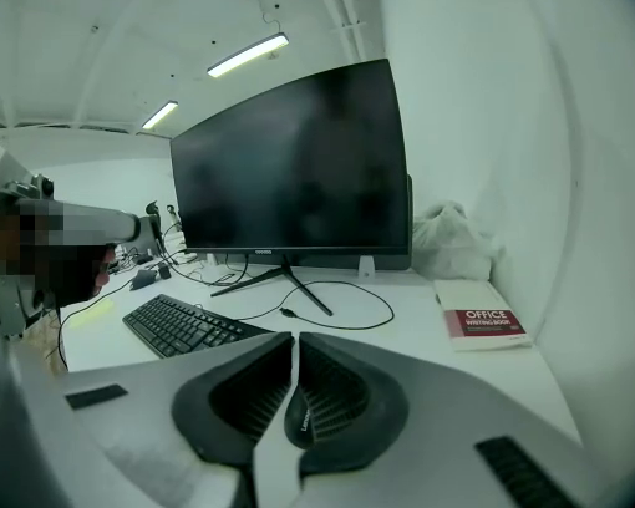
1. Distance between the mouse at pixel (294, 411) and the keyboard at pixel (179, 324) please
28.6 cm
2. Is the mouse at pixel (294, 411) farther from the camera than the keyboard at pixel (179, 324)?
no
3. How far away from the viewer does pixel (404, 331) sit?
30.2 cm
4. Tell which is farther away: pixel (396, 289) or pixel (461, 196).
pixel (461, 196)
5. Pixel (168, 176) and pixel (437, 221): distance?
573.7 cm
